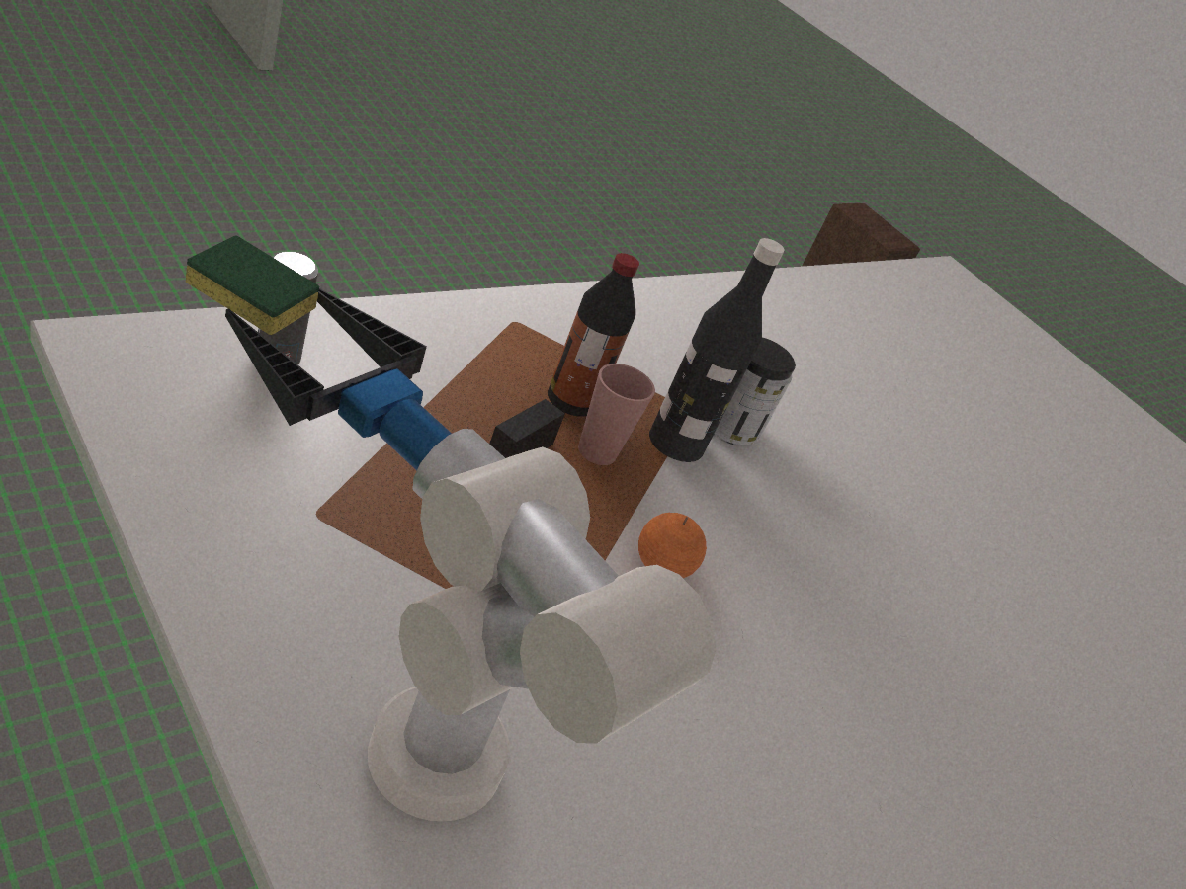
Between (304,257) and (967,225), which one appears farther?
(967,225)

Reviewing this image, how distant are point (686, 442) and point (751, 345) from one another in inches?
6.19

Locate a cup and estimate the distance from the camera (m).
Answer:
(614, 412), 1.265 m

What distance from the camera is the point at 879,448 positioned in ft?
5.123

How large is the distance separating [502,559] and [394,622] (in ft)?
0.974

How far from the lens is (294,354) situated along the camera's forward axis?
1.256 m

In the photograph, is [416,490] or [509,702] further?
[509,702]

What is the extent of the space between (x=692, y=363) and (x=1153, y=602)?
74.2 centimetres

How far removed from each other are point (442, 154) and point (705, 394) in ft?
8.162

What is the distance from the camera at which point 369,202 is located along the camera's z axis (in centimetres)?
316.5

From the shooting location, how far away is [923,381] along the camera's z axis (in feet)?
5.783

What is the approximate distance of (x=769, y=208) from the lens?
13.418ft

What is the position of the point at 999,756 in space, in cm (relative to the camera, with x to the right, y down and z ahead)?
(43.6, 33.4, 116.5)

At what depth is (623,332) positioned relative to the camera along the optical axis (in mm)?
1316

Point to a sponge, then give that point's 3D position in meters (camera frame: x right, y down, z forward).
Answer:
[252, 284], at (-0.293, -0.137, 0.934)

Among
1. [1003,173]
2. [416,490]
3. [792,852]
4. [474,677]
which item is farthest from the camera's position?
[1003,173]

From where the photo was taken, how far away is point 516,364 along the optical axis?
1.429 metres

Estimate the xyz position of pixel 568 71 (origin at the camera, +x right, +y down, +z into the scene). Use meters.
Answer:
(-0.101, -1.549, 4.512)

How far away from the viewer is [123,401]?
3.762 ft
